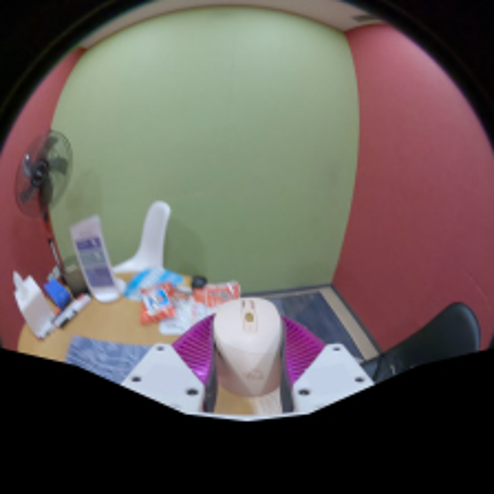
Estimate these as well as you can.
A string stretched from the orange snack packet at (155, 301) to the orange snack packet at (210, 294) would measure 13.0 centimeters.
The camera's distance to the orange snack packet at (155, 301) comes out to 37.5 centimeters.
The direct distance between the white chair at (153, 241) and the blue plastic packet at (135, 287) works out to 42.2 centimeters.
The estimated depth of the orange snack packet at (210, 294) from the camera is 43.8 centimeters.
